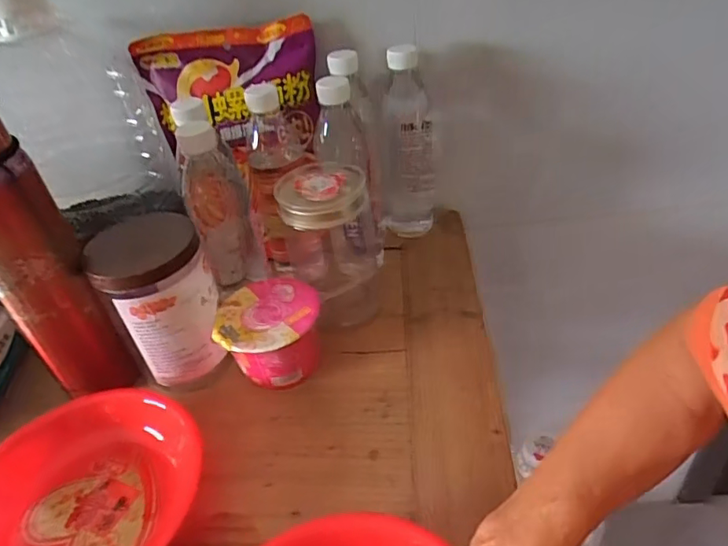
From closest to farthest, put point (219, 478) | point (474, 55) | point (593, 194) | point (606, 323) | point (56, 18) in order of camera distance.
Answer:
point (219, 478) < point (56, 18) < point (474, 55) < point (593, 194) < point (606, 323)

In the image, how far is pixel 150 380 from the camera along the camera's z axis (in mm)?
527

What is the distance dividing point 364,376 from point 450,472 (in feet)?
0.412

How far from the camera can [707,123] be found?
0.684 meters

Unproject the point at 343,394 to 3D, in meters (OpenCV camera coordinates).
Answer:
(-0.019, 0.114, 0.507)

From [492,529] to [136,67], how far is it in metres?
0.556

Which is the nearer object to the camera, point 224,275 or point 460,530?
point 460,530

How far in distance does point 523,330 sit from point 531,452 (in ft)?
0.611

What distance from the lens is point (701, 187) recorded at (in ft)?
2.386

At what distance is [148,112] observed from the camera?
0.611m

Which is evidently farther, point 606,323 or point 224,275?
point 606,323

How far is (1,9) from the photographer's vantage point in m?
0.477

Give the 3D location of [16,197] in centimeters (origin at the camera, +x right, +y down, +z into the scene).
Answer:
(-27.2, -5.9, 42.1)

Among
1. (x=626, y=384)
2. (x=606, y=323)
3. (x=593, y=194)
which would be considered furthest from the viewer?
(x=606, y=323)

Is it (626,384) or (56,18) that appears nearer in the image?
(626,384)

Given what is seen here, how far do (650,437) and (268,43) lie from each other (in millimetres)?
504

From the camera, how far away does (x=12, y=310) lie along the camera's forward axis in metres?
0.452

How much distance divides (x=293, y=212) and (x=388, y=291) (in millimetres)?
162

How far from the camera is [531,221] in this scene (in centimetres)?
75.2

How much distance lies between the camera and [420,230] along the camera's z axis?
27.13 inches

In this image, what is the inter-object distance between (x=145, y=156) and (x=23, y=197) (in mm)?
251

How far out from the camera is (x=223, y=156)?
490mm

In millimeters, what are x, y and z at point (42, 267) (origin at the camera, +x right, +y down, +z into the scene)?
(-264, -5, 444)
